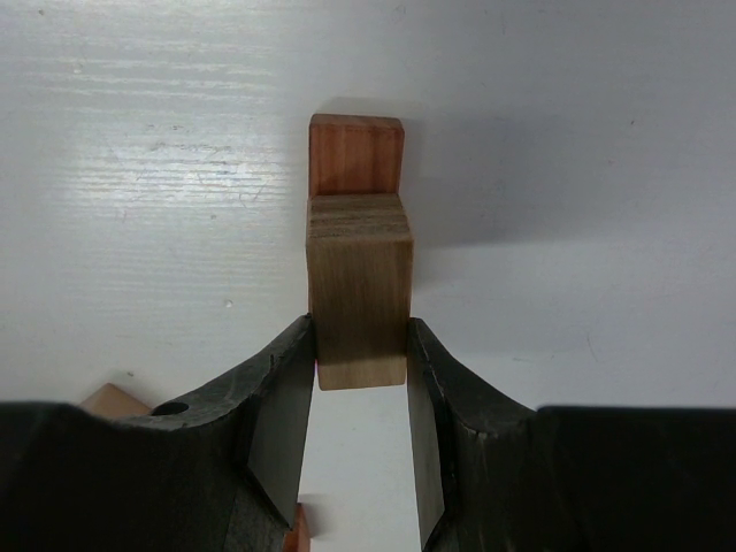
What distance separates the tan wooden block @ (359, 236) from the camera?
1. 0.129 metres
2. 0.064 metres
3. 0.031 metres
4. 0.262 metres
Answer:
1. 0.129 metres
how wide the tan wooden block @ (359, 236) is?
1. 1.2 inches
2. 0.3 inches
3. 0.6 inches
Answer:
1. 1.2 inches
